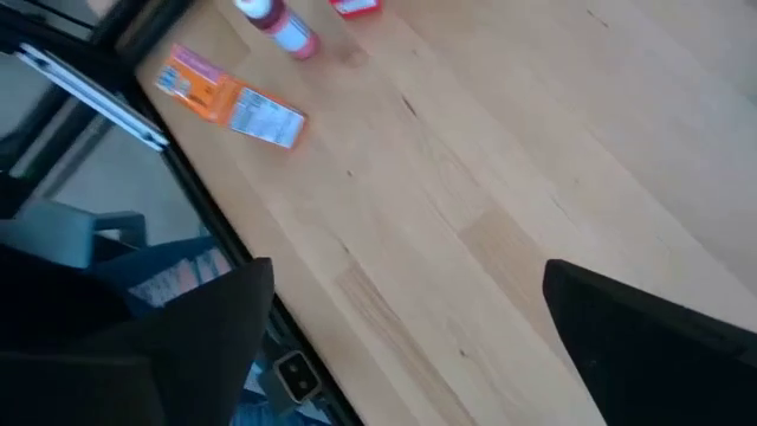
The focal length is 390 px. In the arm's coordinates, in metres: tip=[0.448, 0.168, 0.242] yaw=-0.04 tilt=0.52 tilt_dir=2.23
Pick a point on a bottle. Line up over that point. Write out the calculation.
Bottle: at (275, 27)
Where the gripper would land: (486, 240)
Offset right in the image ≈ -0.178 m
Offset up in the image ≈ 0.192 m
Image right, in the arm's axes = (cos(yaw), sin(yaw)) = (cos(-0.04), sin(-0.04)) = (0.999, -0.040)
Image up, in the arm's axes = (-sin(yaw), cos(yaw)) = (0.040, 0.999)
Move = offset right * image right + offset up * image up = -0.178 * (0.999, -0.040) + 0.192 * (0.040, 0.999) = (-0.170, 0.199) m
Goal = tip + move = (0.448, 0.168) + (-0.170, 0.199) = (0.278, 0.367) m
Length of the move = sqrt((-0.170)^2 + 0.199^2) = 0.262 m
Lined up before moving (within 0.02 m)? 0.262 >= 0.02, so no
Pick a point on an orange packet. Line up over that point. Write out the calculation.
Orange packet: at (237, 97)
Where the gripper would land: (486, 240)
Offset right in the image ≈ -0.180 m
Offset up in the image ≈ 0.114 m
Image right, in the arm's axes = (cos(yaw), sin(yaw)) = (cos(-0.04), sin(-0.04)) = (0.999, -0.040)
Image up, in the arm's axes = (-sin(yaw), cos(yaw)) = (0.040, 0.999)
Move = offset right * image right + offset up * image up = -0.180 * (0.999, -0.040) + 0.114 * (0.040, 0.999) = (-0.175, 0.121) m
Goal = tip + move = (0.448, 0.168) + (-0.175, 0.121) = (0.273, 0.289) m
Length of the move = sqrt((-0.175)^2 + 0.121^2) = 0.213 m
Lined up before moving (within 0.02 m)? 0.213 >= 0.02, so no
